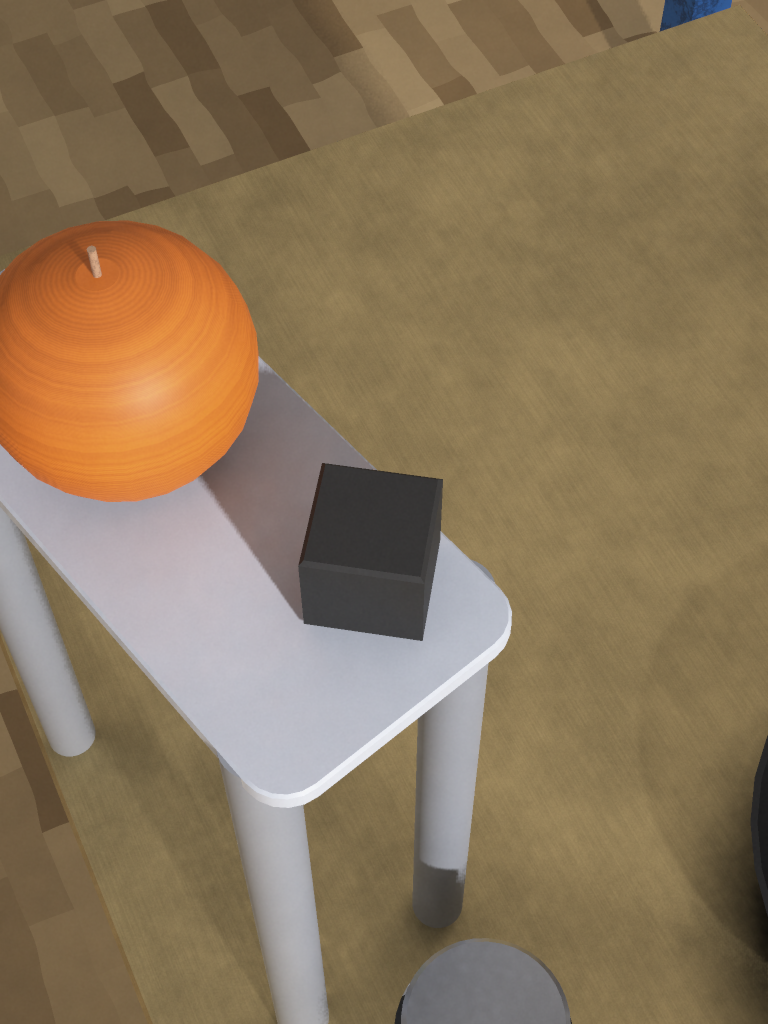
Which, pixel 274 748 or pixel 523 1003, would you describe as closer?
pixel 274 748

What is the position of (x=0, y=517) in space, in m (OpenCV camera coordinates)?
(-0.140, 0.002, 0.576)

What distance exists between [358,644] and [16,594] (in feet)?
0.68

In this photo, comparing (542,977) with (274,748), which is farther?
(542,977)

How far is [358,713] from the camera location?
447 mm

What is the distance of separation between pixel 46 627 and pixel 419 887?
0.623ft

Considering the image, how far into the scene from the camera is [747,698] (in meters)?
0.76

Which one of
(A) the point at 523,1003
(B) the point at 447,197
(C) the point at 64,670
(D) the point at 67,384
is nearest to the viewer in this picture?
(D) the point at 67,384

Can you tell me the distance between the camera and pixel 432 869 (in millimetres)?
637

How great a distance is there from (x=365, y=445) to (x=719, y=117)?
329 mm

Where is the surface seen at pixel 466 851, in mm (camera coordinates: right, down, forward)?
(33, 136, 635)

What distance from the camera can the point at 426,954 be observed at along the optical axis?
27.13 inches

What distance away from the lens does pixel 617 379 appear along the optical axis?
86.2 cm

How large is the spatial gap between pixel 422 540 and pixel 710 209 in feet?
1.83

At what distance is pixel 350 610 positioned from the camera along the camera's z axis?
45.0 centimetres

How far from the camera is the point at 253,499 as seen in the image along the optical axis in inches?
19.19

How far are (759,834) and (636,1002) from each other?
90 millimetres

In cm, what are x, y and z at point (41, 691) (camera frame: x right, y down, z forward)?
(-14.8, 7.8, 68.5)

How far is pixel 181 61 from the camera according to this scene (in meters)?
2.16

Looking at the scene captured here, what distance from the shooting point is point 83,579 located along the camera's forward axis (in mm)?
472

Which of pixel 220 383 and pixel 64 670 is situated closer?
pixel 220 383

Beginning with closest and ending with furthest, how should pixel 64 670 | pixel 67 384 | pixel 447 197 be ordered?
pixel 67 384 < pixel 64 670 < pixel 447 197

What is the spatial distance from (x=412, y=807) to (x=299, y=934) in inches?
7.04
